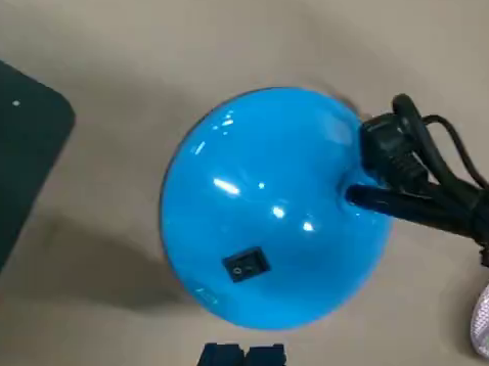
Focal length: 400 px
Relative to the camera, the little black switch at column 247, row 265 sits at a depth of eight inches.
